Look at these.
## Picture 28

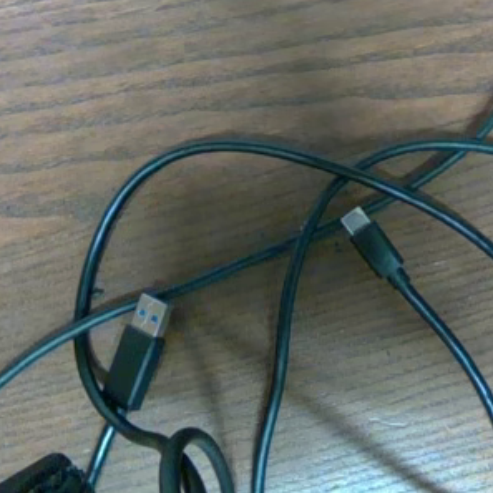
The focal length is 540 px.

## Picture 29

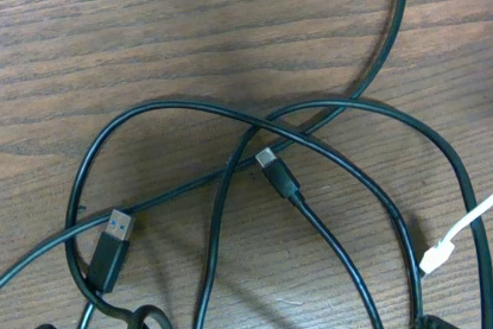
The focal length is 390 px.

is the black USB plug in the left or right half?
left

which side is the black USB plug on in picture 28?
left

